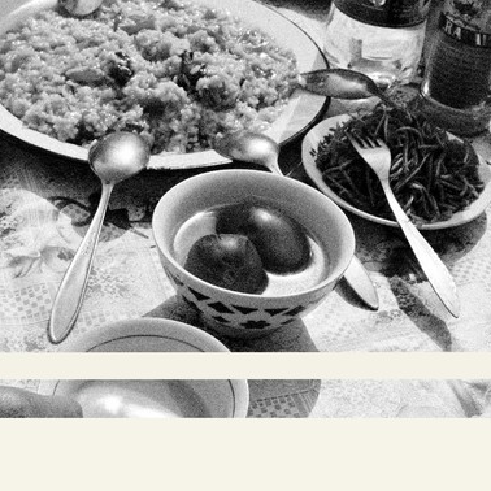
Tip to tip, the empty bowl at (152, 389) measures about 132mm.
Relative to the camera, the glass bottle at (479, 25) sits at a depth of 910mm.
